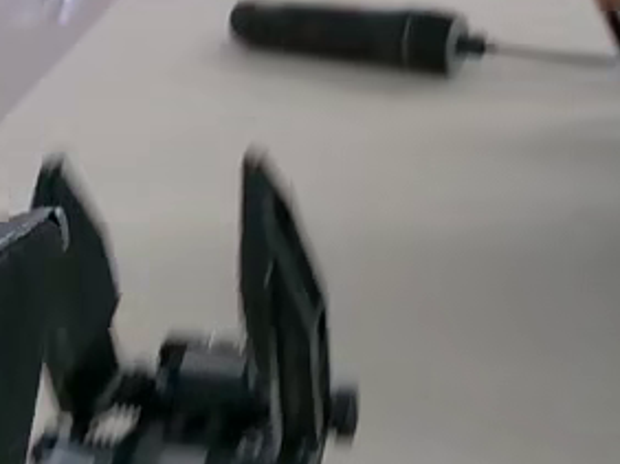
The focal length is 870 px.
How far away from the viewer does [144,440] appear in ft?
0.713

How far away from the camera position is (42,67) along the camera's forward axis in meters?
0.619

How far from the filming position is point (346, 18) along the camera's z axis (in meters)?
0.562

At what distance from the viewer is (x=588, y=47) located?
550 mm

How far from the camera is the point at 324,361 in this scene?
0.697 ft

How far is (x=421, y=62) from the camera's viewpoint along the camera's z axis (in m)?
0.537

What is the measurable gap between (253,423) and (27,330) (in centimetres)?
14.2

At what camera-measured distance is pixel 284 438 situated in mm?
214

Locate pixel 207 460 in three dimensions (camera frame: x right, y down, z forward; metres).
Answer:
(-0.025, 0.054, 0.212)

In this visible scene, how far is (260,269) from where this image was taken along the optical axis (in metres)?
0.188

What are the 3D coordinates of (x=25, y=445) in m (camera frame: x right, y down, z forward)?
(-0.029, 0.021, 0.088)

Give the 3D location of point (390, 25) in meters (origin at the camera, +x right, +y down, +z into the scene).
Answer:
(0.050, -0.130, 0.543)

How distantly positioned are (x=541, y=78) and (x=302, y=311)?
0.370 meters

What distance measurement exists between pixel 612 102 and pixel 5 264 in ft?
1.487

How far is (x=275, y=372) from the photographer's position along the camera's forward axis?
20.1 centimetres

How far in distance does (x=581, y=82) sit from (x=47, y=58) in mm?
375
